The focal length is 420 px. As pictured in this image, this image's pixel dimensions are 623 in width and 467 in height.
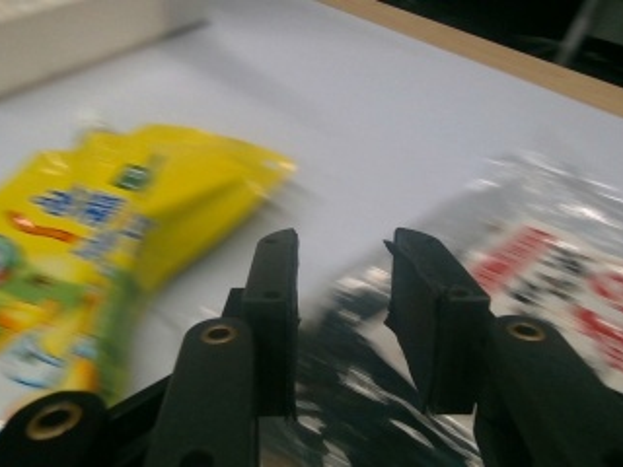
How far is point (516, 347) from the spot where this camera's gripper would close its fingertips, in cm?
5.4

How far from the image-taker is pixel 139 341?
0.609 feet

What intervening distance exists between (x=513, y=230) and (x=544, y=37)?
1.71 meters

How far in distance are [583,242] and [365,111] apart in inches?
6.40

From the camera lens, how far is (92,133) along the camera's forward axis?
0.25 meters

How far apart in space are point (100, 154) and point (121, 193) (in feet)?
0.13

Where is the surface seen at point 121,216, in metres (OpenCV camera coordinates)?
(-0.089, -0.008, 0.197)

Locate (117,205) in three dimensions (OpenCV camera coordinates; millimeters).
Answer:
(-98, -14, 212)

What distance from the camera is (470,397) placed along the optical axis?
7.6 cm

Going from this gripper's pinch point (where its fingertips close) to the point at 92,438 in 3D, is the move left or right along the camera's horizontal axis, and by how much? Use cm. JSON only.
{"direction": "left", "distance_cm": 3.5}

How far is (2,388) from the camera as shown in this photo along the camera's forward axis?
0.478 feet

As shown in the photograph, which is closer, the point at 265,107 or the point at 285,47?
the point at 265,107

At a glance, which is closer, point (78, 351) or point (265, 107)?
point (78, 351)

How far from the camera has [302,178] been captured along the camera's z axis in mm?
259

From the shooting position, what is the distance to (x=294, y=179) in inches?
10.10

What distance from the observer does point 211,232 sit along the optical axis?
0.20 m

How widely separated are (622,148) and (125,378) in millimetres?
335

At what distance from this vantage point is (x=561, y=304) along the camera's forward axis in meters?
0.21

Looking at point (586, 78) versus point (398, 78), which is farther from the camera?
point (586, 78)

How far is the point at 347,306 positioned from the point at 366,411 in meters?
0.05

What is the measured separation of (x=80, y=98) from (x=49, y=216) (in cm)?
13.2

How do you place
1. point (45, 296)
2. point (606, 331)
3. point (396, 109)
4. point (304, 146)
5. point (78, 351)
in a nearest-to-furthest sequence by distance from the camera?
point (78, 351), point (45, 296), point (606, 331), point (304, 146), point (396, 109)

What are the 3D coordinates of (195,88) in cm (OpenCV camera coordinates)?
(-8.8, -11.0, 31.9)

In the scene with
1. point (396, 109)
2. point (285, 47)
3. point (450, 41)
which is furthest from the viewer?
point (450, 41)

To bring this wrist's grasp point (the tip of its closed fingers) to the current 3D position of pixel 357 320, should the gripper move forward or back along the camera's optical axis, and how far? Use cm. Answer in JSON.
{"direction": "forward", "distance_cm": 8.3}

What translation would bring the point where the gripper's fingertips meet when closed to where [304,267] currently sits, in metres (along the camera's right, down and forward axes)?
(-0.012, 0.011, 0.102)

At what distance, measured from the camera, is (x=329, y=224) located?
234 millimetres
